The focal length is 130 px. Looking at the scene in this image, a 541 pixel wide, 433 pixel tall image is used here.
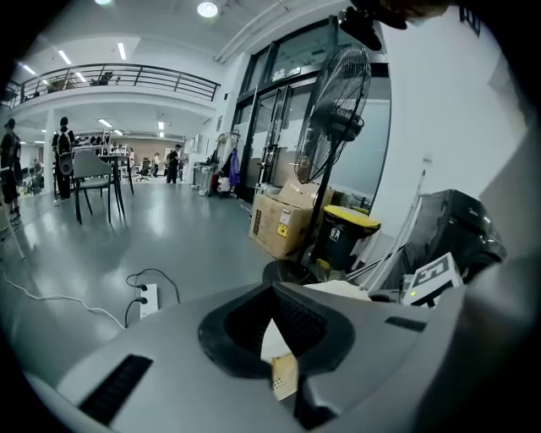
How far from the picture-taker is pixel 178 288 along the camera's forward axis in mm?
596

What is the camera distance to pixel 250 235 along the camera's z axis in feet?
4.370

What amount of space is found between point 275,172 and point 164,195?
2.278 m

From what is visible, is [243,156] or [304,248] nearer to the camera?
[304,248]

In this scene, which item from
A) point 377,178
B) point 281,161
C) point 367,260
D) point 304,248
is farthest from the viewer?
point 281,161

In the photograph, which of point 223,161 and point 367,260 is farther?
point 223,161

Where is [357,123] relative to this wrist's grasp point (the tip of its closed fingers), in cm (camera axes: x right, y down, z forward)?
(43.3, -53.1, 36.0)

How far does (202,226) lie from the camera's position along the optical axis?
1.384 metres

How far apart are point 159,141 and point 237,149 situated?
5.436m

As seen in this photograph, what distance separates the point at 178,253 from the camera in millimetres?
870

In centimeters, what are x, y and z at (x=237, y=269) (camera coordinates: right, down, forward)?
(-22.6, 36.6, 88.3)

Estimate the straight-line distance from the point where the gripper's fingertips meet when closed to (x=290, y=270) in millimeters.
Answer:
858

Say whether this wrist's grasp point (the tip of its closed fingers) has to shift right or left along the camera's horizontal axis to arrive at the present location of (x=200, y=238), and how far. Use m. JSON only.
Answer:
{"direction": "left", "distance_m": 0.668}

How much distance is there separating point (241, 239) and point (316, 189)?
918 mm

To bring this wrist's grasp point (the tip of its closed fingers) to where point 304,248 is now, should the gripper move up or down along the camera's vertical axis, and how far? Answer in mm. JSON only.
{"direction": "down", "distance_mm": 132}

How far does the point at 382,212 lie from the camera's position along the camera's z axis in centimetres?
90.2

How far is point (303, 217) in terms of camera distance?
1.038 m

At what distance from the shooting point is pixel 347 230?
0.852 m

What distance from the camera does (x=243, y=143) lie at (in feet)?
8.870

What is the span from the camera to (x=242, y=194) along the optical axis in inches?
118.43

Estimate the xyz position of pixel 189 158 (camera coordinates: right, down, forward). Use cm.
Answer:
(-271.7, -208.4, 374.4)

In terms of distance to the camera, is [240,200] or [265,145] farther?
[240,200]

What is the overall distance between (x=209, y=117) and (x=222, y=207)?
12.489 ft

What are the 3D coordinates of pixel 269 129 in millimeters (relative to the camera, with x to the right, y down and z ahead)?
(3, -1655, 2086)

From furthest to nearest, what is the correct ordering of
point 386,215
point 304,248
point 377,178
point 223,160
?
1. point 223,160
2. point 377,178
3. point 386,215
4. point 304,248

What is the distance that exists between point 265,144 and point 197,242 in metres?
2.095

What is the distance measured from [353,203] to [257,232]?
128.1 cm
